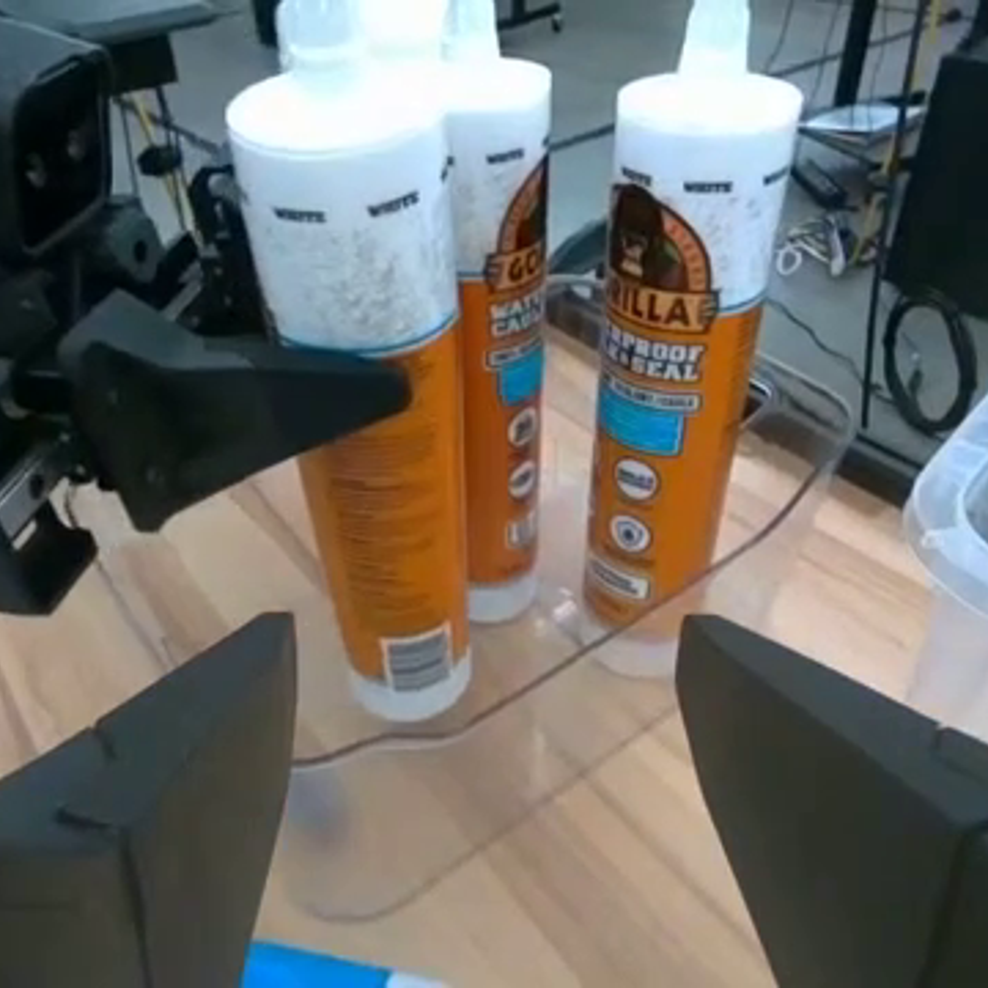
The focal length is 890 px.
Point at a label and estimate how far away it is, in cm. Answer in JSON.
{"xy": [679, 344], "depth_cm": 26.6}
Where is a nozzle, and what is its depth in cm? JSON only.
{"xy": [714, 42], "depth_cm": 23.2}
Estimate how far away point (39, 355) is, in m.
0.22
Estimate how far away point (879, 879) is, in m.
0.07
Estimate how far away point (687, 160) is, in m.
0.23
